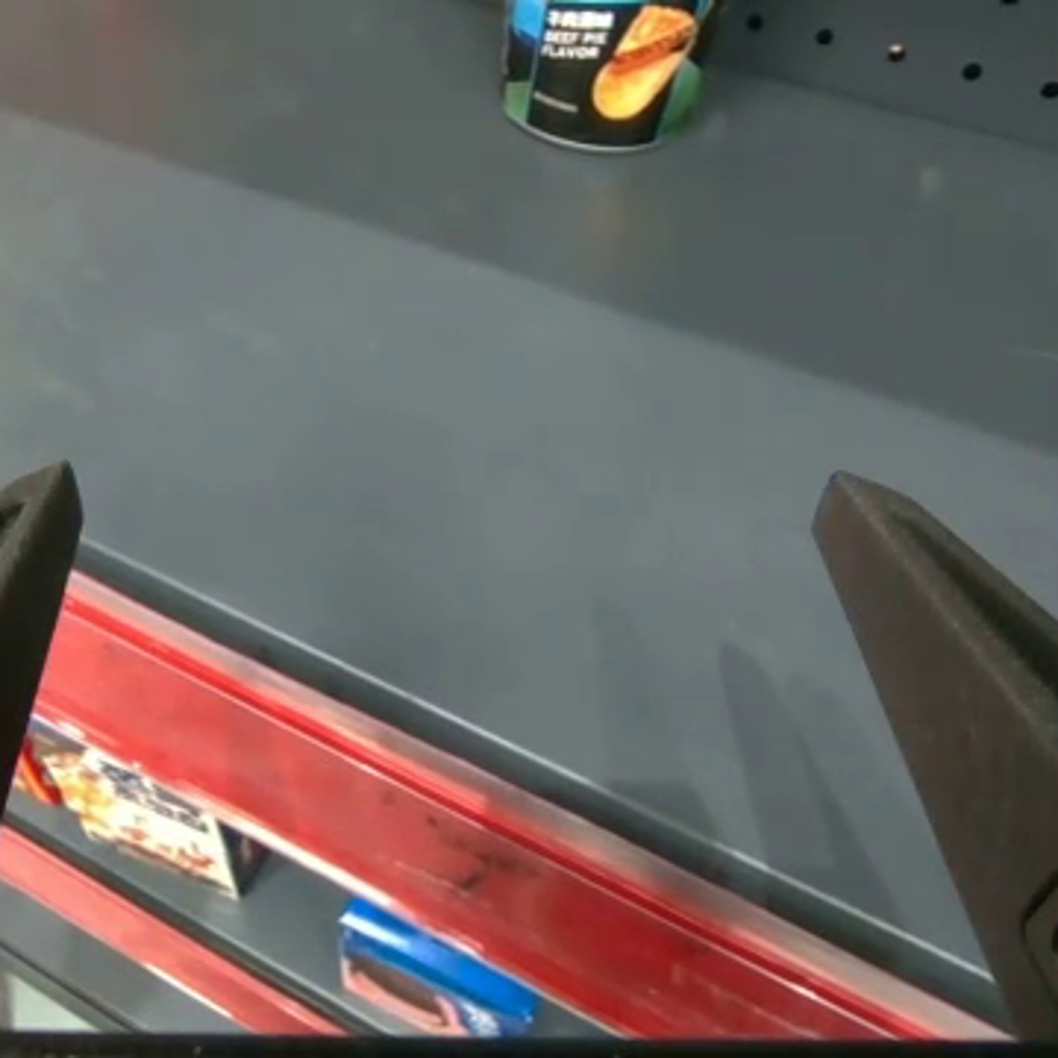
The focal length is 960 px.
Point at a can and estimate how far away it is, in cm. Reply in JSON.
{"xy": [603, 57], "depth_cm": 30.1}
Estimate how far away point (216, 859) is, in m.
0.519
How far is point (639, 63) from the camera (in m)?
0.303
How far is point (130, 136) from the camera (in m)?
0.320
